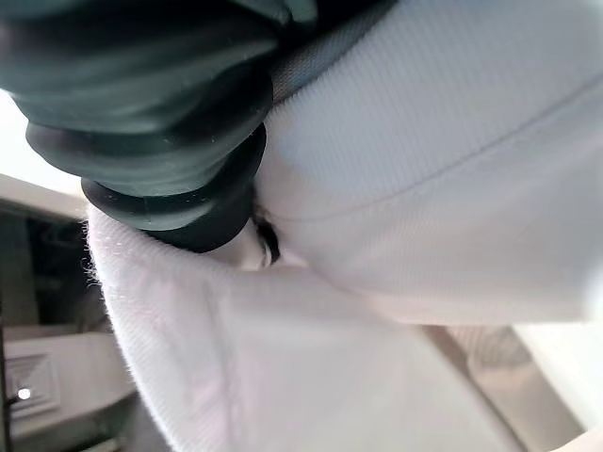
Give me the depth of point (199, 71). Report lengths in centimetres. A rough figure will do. 5 cm
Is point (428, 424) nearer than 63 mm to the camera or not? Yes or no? no
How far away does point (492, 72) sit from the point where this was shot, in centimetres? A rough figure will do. 7 cm
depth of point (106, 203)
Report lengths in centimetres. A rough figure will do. 6 cm
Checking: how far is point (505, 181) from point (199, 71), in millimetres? 76 mm
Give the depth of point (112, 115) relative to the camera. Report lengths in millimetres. 44 mm
